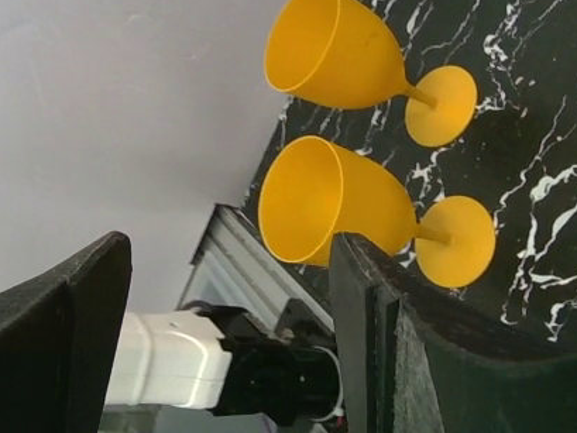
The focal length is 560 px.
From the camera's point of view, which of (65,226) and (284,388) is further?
(65,226)

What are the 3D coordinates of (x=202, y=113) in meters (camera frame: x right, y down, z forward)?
(-0.107, -0.127, 0.675)

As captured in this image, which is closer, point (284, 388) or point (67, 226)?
point (284, 388)

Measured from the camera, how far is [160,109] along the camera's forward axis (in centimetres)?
64.5

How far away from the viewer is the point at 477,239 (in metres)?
0.439

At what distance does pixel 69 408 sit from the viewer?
0.099m

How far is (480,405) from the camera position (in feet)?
0.187

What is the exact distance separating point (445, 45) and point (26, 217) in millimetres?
488

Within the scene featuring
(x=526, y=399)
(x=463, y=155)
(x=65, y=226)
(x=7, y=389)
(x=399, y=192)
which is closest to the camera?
(x=526, y=399)

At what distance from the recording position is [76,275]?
4.13 inches

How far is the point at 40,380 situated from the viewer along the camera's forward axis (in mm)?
85

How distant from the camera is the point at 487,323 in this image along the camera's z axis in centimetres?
8.6

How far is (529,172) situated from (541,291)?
0.087m

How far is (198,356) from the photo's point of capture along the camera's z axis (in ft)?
1.323

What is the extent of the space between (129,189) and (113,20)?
0.668ft

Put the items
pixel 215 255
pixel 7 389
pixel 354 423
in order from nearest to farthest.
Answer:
pixel 7 389
pixel 354 423
pixel 215 255

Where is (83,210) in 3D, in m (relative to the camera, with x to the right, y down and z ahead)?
(-0.247, -0.007, 0.657)

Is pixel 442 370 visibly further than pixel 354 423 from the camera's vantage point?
No

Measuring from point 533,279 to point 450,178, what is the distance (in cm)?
11.0

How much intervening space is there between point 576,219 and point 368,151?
0.214 m

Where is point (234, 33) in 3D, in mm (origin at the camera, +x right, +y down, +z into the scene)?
(-64, -219, 647)

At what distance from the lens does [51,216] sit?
64.0cm

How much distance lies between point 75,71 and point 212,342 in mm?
347
